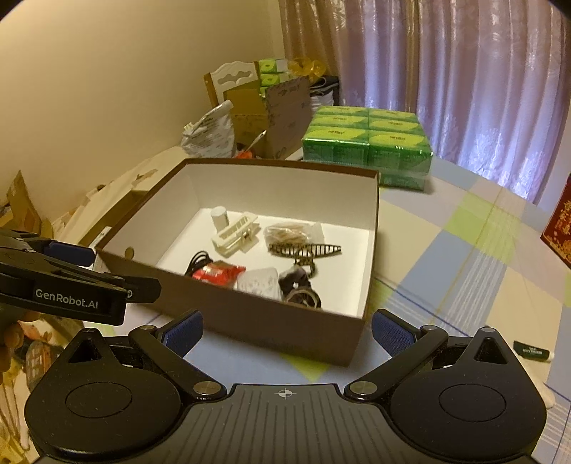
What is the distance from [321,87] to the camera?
132.0cm

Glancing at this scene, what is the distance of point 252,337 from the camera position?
0.959 feet

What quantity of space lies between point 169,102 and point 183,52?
0.345 metres

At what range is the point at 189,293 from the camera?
0.863ft

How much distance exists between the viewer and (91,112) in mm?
1057

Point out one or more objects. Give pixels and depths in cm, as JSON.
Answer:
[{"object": "checked worktop", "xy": [463, 257], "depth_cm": 36.7}]

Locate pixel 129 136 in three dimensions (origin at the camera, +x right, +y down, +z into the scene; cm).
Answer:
(-92.5, -66.0, 131.0)

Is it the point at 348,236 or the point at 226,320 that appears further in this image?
the point at 348,236

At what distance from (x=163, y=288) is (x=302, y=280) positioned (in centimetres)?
17.0

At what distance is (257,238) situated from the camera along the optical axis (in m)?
0.439

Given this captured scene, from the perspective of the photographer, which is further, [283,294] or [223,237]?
[223,237]

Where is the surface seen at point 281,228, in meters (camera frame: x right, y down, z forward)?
(-0.003, -0.029, 0.415)

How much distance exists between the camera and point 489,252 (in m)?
0.364

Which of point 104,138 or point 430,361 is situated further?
point 104,138

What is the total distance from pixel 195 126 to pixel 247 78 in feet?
1.926

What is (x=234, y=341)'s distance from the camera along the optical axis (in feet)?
1.034

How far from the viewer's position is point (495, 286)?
0.318 m

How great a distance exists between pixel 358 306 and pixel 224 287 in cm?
18.6
